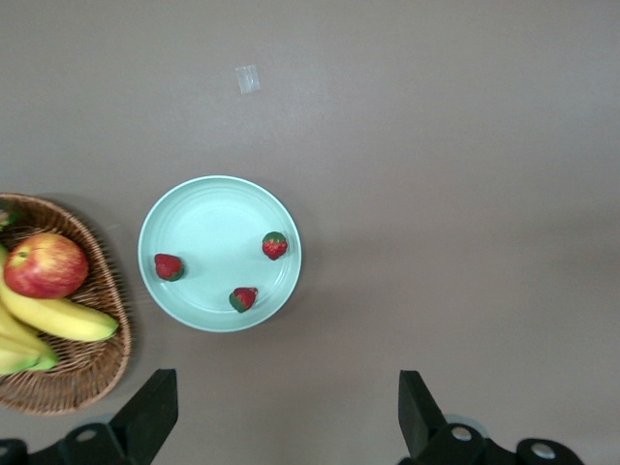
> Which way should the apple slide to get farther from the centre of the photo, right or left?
left
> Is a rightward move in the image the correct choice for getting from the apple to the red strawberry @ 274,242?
yes
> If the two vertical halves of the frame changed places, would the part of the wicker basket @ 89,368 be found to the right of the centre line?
yes
